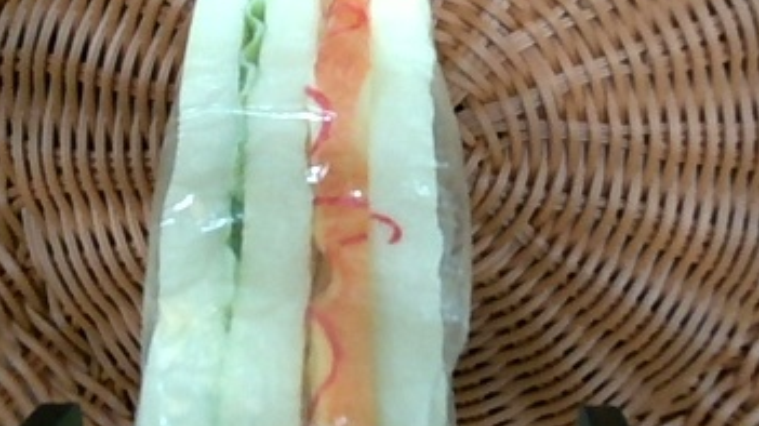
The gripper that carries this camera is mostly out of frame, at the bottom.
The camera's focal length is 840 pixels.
the reddish-brown wicker basket at pixel (740, 52) alignment move from the gripper's centerline	97mm right / 69mm up
the reddish-brown wicker basket at pixel (740, 52) approach depth from the jaw tips	55mm
alignment offset from the gripper axis to the sandwich at pixel (301, 290)	4mm left / 33mm up
